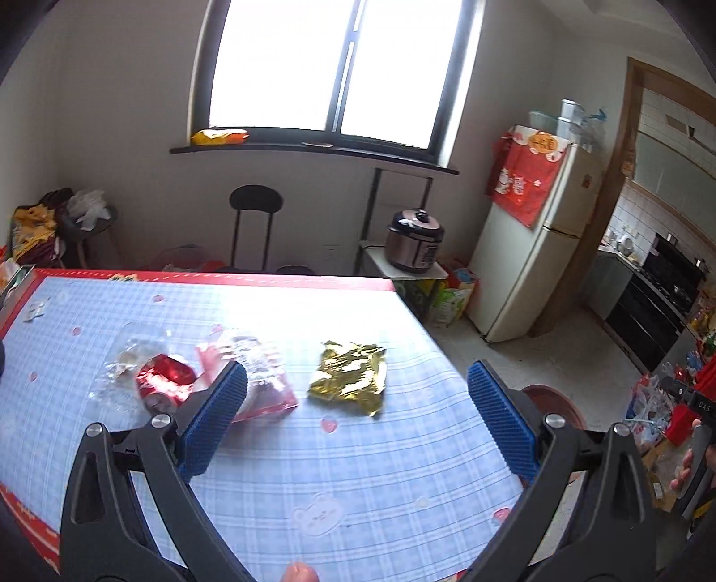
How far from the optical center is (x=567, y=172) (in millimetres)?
1014

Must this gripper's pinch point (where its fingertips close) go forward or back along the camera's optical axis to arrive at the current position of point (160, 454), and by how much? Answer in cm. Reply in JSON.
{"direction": "back", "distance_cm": 8.1}

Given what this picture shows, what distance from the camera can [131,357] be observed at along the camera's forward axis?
342 mm

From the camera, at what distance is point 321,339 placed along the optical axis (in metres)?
0.499

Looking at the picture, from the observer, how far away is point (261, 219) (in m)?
1.309

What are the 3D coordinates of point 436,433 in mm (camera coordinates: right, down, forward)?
(118, 222, 366)

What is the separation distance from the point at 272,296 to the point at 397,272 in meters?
0.865

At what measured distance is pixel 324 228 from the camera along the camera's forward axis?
147.7 cm

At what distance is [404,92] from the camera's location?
1.276 metres

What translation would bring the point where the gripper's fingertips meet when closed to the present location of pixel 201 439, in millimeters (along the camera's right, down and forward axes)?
(-51, 15, -62)

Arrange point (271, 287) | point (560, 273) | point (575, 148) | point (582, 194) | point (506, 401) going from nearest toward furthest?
point (506, 401), point (271, 287), point (575, 148), point (582, 194), point (560, 273)

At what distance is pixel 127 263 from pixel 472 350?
2107 millimetres

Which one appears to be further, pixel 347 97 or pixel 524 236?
pixel 524 236

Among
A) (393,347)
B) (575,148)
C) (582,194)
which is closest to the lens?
(393,347)

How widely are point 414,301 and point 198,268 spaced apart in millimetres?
1267

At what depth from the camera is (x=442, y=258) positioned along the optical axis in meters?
1.889

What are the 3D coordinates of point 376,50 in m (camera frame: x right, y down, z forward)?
(0.095, -1.258, 1.060)

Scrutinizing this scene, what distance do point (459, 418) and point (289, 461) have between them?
0.260 meters

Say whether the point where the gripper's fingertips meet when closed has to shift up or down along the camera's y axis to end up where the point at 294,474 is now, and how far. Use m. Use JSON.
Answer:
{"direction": "down", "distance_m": 0.208}

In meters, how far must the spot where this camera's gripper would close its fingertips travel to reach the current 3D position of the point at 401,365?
0.373

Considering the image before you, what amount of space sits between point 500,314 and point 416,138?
3.956ft

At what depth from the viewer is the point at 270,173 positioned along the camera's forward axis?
1188mm

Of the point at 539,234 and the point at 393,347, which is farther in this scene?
the point at 539,234

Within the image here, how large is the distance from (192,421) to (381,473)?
1.083 ft

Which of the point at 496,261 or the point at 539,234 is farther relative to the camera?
the point at 496,261

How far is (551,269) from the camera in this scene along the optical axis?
1400 millimetres

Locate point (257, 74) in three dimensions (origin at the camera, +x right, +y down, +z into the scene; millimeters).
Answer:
(-489, -1031, 967)
